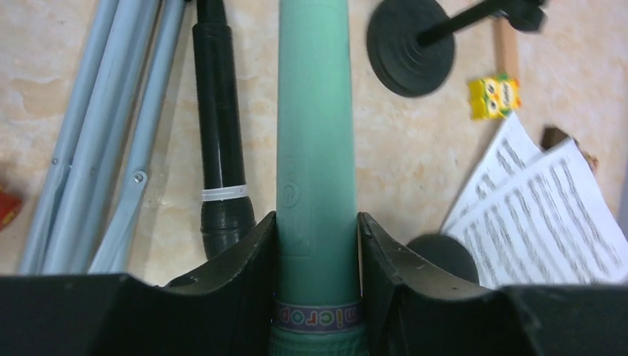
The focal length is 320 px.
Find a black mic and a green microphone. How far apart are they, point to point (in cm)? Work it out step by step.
Black mic: pixel (227, 218), depth ≈ 24.9 cm
Green microphone: pixel (319, 317), depth ≈ 10.9 cm
Gap across the image ≈ 7.3 cm
Depth gap = 24.9 - 10.9 = 14.0 cm
Straight-line distance = √(gap across the image² + depth gap²) = √(7.3² + 14.0²) = 15.8 cm
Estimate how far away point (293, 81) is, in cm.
12.3
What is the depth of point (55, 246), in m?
0.195
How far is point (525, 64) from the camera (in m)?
0.432
